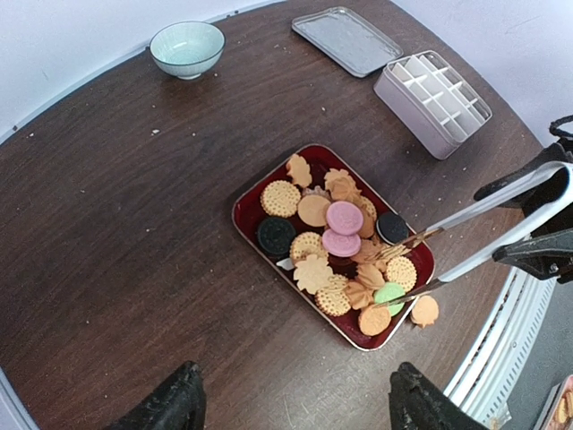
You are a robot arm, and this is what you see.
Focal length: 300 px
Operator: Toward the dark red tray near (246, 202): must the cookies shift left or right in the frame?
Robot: left
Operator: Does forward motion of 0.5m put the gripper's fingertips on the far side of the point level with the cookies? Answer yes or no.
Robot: yes
